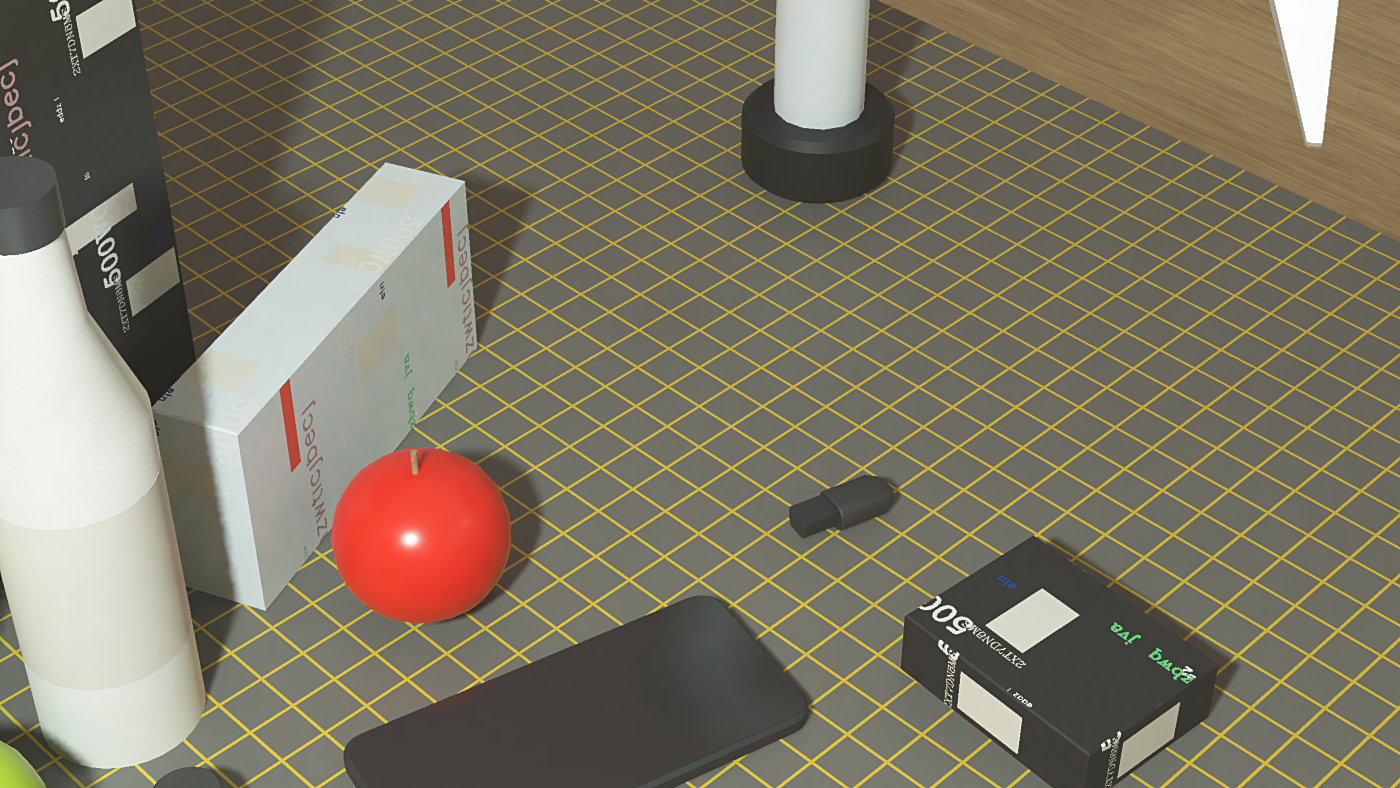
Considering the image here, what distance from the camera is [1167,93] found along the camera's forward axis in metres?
2.962

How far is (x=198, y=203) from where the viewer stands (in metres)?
1.106

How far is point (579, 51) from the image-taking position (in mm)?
1221

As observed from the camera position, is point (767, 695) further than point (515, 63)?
No

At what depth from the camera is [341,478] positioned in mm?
918

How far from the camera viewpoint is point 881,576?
2.954 feet

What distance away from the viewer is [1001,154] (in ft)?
3.745

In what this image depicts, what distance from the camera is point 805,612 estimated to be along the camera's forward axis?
88.5cm

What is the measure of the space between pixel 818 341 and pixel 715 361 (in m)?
0.048

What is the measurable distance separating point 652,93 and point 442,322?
26.2 centimetres

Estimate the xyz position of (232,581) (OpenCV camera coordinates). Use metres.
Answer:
(-0.180, 0.072, 0.881)

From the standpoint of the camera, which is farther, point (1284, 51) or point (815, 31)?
point (815, 31)

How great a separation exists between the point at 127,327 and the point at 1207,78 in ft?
7.530

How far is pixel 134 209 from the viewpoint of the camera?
893 mm

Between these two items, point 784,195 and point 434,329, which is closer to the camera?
point 434,329

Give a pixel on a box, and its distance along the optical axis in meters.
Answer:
[1057, 668], 0.821 meters

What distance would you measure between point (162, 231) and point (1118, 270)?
436mm

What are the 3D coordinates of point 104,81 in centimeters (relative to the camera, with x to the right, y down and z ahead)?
(-22.2, -11.7, 85.4)

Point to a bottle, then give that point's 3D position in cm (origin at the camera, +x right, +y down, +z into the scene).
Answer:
[84, 507], at (-20.1, 3.7, 74.7)
